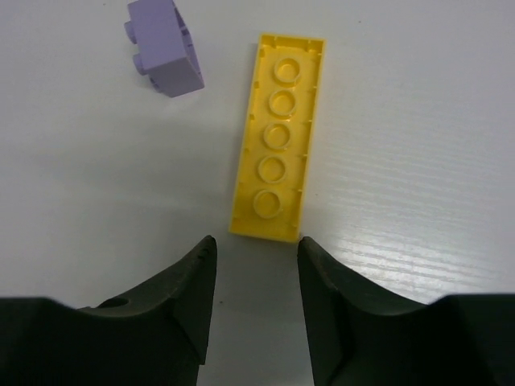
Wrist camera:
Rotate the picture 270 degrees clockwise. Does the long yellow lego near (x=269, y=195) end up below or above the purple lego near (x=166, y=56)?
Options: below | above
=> above
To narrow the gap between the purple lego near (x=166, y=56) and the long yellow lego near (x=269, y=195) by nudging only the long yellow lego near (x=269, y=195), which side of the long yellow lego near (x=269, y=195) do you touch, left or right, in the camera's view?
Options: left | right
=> right
